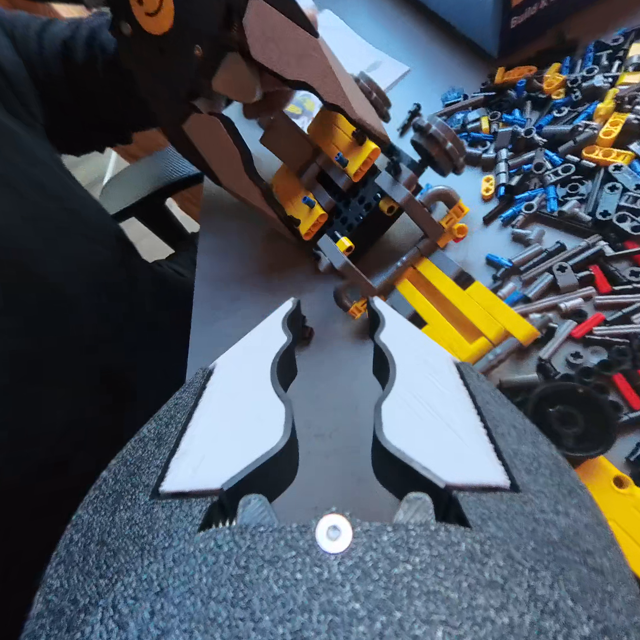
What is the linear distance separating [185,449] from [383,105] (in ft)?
0.739

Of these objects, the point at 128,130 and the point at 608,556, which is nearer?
the point at 608,556

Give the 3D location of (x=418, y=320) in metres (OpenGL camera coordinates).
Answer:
(0.057, -0.001, -0.175)

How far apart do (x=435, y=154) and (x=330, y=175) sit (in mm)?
67

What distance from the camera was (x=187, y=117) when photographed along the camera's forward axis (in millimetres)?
211

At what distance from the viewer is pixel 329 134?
0.213m

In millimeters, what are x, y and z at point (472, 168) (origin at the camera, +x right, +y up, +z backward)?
(104, 102, -210)

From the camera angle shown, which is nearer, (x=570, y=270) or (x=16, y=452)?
(x=570, y=270)

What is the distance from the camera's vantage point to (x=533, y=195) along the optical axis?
0.583 ft

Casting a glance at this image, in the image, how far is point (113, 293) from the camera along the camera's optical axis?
0.306 meters

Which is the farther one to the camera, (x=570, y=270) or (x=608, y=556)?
(x=570, y=270)

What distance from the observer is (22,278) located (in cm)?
23.9

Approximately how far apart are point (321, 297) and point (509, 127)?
165 millimetres

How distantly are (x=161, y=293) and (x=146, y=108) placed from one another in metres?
0.181

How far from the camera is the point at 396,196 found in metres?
0.168

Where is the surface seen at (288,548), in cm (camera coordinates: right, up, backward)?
(-0.5, -3.6, -4.8)

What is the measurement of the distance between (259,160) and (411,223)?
0.193 metres

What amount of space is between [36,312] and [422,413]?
28.7 cm

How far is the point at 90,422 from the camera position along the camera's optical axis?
0.265 meters

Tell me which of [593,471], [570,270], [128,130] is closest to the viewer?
[593,471]

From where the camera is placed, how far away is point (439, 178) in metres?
0.219

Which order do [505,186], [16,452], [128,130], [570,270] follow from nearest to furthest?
[570,270] < [505,186] < [16,452] < [128,130]

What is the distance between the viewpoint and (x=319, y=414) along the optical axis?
19.2 centimetres
